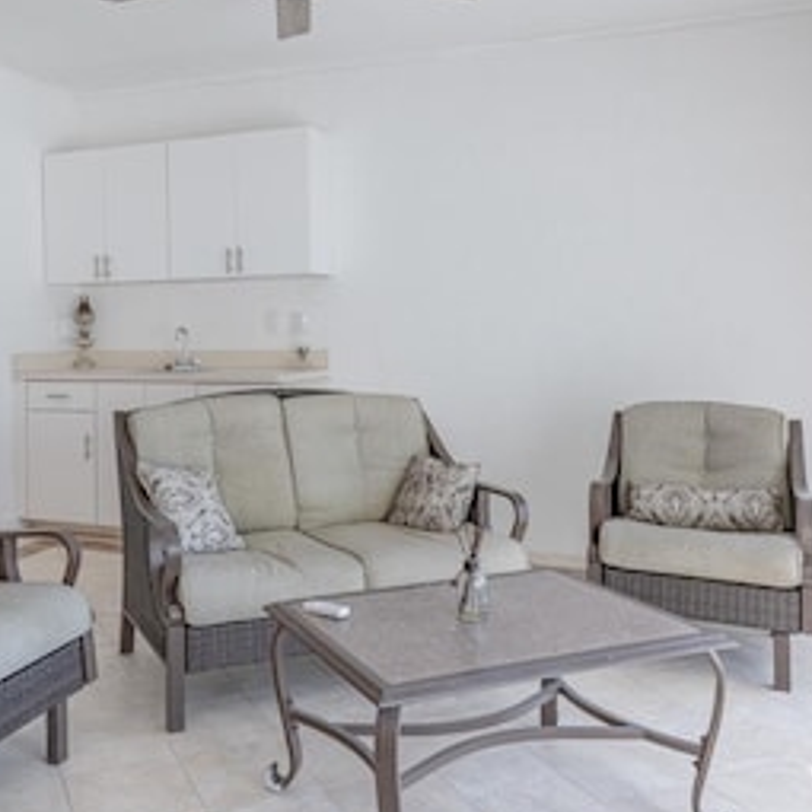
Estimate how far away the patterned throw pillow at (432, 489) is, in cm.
362.5
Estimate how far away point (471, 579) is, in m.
2.51
